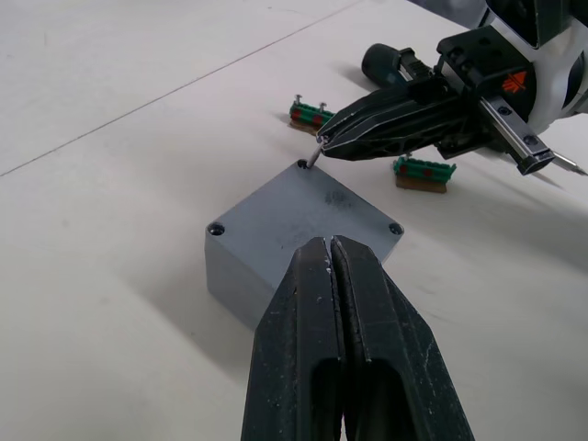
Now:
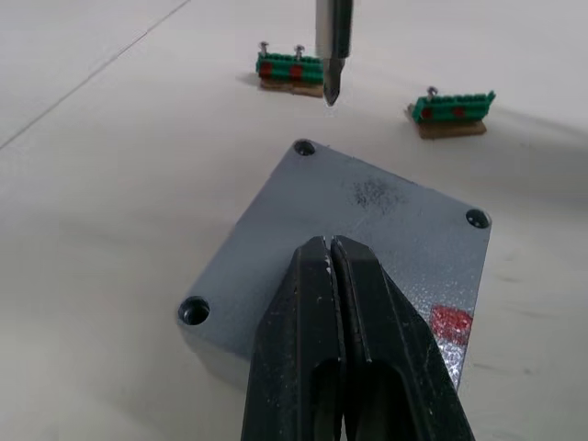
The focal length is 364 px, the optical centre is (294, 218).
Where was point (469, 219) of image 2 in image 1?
[392, 229]
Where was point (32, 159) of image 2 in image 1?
[121, 136]
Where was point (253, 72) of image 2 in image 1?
[286, 113]
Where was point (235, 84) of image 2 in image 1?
[271, 119]
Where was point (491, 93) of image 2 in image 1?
[454, 165]
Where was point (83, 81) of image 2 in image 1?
[165, 93]
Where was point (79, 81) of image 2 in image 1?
[163, 92]
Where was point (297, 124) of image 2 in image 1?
[307, 155]
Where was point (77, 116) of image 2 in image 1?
[156, 115]
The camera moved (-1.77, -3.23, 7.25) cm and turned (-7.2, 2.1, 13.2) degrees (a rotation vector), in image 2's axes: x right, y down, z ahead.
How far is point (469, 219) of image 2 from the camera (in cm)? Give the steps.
Same point in image 1: (392, 229)
Lens distortion: small
With the camera's turn undone = (392, 229) rotated by (7.2, -2.1, -13.2) degrees = (373, 162)
Parallax in x = 373 - 469 = -96 px
Pixels from centre = 373 - 294 = 79 px
Depth = (focal length · move right - pixels from centre · move ahead) / parallax = (364 · (-1.77) - 79 · 7.25) / (-96) = (-644.28 - 572.75) / (-96) = -1217.03 / (-96) = 12.7 cm
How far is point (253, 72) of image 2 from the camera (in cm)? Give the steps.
Same point in image 1: (286, 113)
Lens distortion: small
With the camera's turn undone = (286, 113) rotated by (7.2, -2.1, -13.2) degrees = (242, 68)
Parallax in x = 242 - 253 = -11 px
Pixels from centre = 242 - 294 = -52 px
Depth = (focal length · move right - pixels from centre · move ahead) / parallax = (364 · (-1.77) - (-52) · 7.25) / (-11) = (-644.28 - (-377)) / (-11) = -267.28 / (-11) = 24.3 cm
